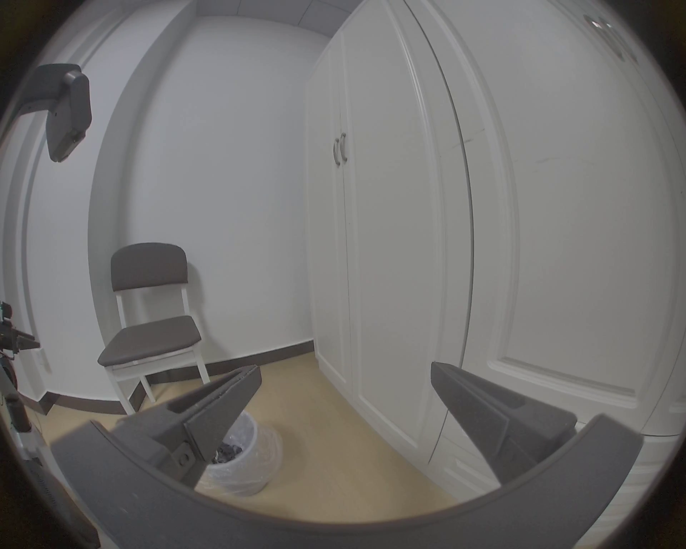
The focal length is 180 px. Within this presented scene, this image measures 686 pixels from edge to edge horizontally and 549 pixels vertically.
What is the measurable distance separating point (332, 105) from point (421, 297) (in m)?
0.778

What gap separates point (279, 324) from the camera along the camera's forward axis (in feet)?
3.671

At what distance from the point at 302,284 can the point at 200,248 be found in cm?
63.9

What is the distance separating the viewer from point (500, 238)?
226 millimetres

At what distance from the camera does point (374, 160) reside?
441 millimetres

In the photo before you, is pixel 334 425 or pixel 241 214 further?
pixel 241 214

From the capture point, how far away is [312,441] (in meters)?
0.558

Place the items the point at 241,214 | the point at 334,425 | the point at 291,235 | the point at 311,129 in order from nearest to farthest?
the point at 334,425 < the point at 311,129 < the point at 241,214 < the point at 291,235

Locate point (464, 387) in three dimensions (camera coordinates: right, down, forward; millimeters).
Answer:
(51, 47, 62)

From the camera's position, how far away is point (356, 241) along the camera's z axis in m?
0.559

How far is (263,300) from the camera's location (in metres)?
1.053

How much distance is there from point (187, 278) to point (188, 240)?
8.65 inches

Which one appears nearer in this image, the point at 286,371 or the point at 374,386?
the point at 374,386

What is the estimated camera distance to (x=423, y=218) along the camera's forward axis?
0.347 metres

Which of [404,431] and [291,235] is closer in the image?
[404,431]

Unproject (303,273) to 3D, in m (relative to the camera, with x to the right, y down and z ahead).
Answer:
(-0.254, -0.011, 1.171)

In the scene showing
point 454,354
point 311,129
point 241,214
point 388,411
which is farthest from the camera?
point 241,214

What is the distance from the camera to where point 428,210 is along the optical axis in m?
0.332

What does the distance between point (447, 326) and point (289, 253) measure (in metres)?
0.979

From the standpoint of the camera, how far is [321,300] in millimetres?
846

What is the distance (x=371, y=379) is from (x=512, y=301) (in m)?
0.493

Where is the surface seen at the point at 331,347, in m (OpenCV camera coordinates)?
(-0.056, 0.329, 0.822)

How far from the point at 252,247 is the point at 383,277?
32.65 inches
